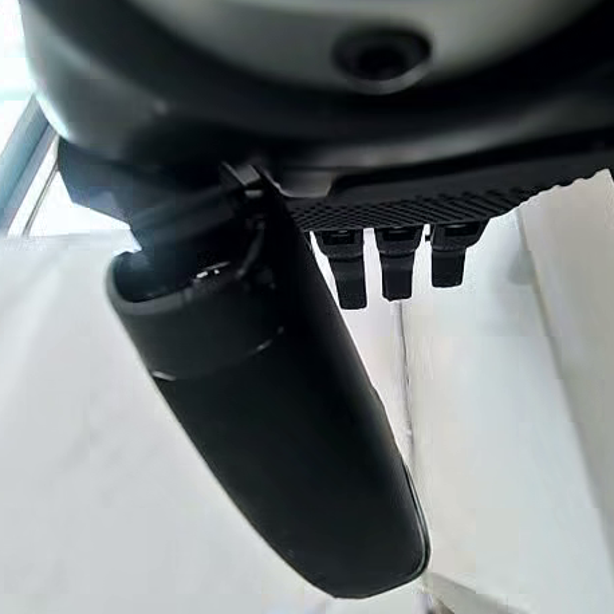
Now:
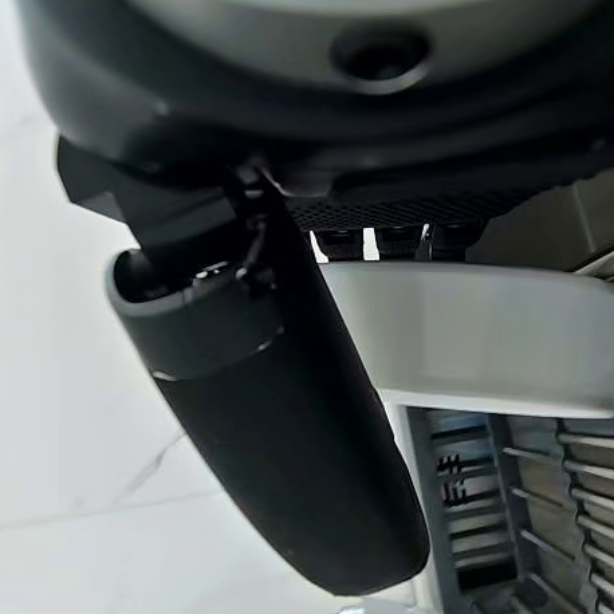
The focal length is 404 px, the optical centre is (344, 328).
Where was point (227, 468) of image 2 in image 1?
on the gripper
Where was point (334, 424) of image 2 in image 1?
on the gripper
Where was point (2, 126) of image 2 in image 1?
hidden
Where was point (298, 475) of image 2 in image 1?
on the gripper
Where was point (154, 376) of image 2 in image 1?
on the gripper
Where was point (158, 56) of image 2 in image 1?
on the gripper
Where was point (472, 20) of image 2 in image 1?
on the gripper
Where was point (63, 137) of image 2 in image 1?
on the gripper
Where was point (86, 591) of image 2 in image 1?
out of view
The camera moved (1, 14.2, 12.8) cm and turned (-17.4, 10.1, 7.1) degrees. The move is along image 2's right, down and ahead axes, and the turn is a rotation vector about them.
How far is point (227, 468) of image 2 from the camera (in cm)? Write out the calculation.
Match in image 1: it moves with the camera, so can't triangulate
Depth by eye ≈ 6.8 cm
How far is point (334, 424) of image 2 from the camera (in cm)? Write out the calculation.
Match in image 1: it moves with the camera, so can't triangulate
Depth by eye ≈ 6.7 cm
